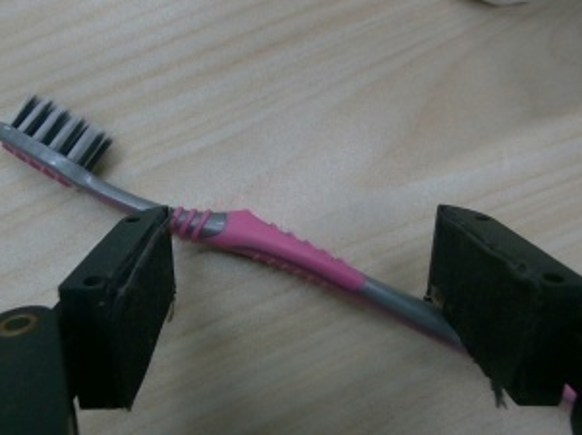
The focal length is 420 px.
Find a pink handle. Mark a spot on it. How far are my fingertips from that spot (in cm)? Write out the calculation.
Where the fingertips would meet: at (308, 226), depth ~ 11.2 cm
Pink handle: at (248, 236), depth ~ 10.6 cm
Ahead = object depth - fingertip depth = 10.6 - 11.2 = -0.6 cm
Right of the fingertips ~ -1.6 cm
Down from the fingertips ~ 0.2 cm
Straight-line distance = sqrt(ahead**2 + right**2 + down**2) = sqrt((-0.6)**2 + (-1.6)**2 + 0.2**2) = 1.7 cm
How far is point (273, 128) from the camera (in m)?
0.122
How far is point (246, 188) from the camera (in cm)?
11.8
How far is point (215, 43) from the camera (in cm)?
12.9
